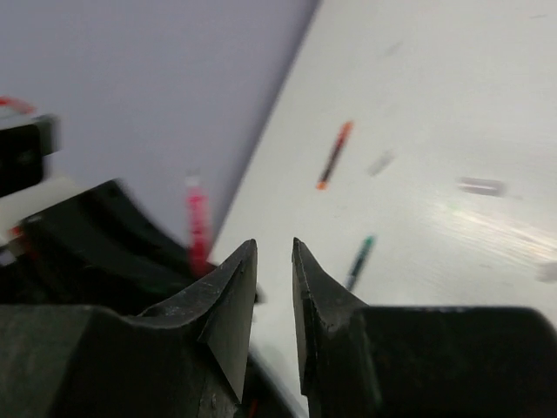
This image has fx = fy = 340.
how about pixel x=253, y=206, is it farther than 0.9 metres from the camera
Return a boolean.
false
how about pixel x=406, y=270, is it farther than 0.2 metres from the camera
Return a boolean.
true
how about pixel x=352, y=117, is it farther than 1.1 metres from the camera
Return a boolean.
false
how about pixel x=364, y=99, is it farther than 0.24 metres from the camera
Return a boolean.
true
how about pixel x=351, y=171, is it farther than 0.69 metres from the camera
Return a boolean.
false
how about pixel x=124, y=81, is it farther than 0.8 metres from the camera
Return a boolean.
false
